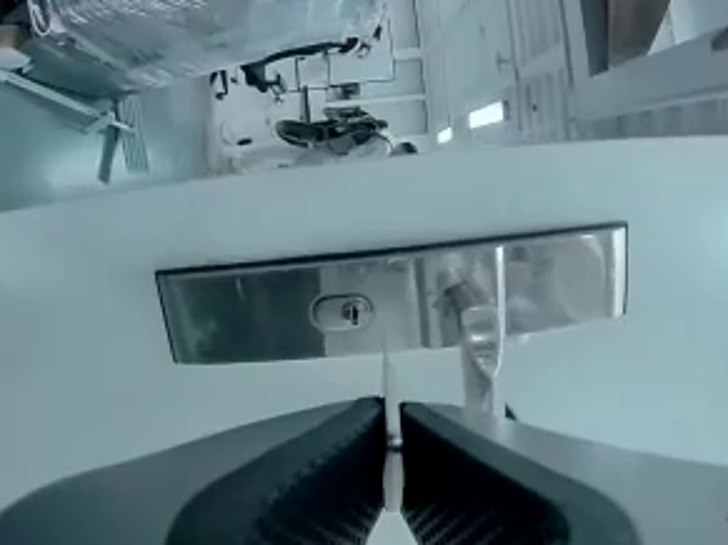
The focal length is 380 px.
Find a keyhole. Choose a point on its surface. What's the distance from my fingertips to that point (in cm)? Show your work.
Where the fingertips would meet: at (411, 396), depth ~ 11.0 cm
Keyhole: at (341, 311), depth ~ 23.3 cm
Ahead = object depth - fingertip depth = 23.3 - 11.0 = 12.3 cm
Right of the fingertips ~ -3.6 cm
Down from the fingertips ~ 0.2 cm
Total distance = sqrt(ahead**2 + right**2 + down**2) = sqrt(12.3**2 + (-3.6)**2 + 0.2**2) = 12.8 cm
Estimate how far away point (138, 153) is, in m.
1.363
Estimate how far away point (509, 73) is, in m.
3.233
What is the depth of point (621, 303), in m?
0.243
